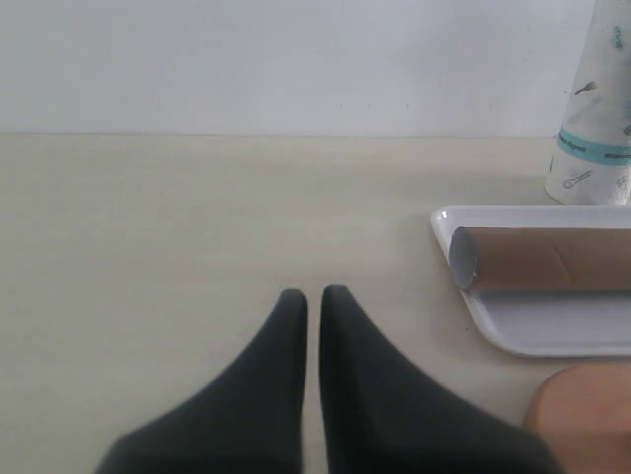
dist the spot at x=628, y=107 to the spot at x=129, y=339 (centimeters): 48
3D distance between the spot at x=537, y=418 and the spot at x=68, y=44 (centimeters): 64
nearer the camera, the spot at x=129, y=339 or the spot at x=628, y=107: spot at x=129, y=339
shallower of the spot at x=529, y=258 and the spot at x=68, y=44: spot at x=529, y=258
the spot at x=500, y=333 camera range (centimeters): 37
